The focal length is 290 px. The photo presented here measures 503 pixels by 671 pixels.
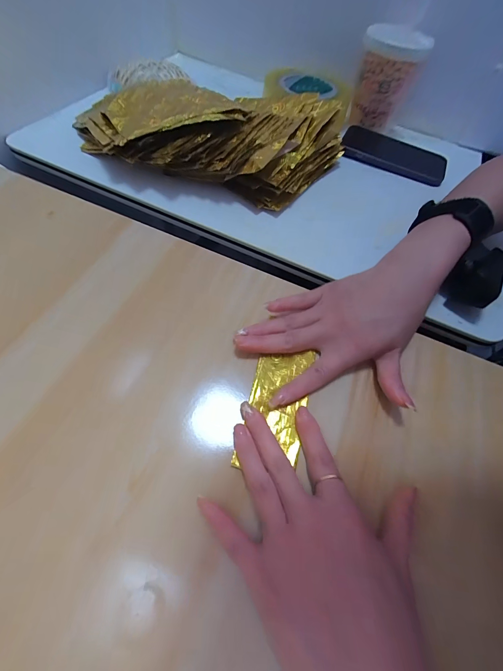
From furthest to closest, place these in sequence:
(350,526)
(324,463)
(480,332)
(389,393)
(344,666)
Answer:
(480,332)
(389,393)
(324,463)
(350,526)
(344,666)

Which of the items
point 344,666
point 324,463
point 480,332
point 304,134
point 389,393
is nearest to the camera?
point 344,666

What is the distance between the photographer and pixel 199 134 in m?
0.320

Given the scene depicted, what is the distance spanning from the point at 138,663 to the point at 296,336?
218 millimetres

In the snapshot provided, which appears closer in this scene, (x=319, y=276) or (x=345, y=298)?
(x=345, y=298)

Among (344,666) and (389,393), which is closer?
(344,666)

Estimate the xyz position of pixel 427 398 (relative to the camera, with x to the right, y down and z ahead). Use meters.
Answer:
(0.154, 0.055, 0.258)

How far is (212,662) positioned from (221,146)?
41.8 centimetres

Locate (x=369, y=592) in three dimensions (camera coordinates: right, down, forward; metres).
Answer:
(0.060, 0.130, 0.150)

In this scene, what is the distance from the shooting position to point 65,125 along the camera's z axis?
0.389 meters

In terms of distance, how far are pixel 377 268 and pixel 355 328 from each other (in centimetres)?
6.1

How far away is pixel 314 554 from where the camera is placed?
163 mm

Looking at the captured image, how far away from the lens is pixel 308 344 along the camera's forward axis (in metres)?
0.249

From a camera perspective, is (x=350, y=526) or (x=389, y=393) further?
(x=389, y=393)

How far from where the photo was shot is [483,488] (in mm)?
221

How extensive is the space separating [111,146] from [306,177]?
8.62 inches

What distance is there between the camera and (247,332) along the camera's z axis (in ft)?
0.818

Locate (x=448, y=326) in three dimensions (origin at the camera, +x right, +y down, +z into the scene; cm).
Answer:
(18.6, -0.9, 27.9)

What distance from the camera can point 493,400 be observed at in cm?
25.5

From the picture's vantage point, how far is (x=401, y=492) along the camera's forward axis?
0.199 metres

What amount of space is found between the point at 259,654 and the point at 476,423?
0.227m

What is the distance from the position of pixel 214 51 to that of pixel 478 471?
0.716 meters

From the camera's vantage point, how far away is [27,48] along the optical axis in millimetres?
599
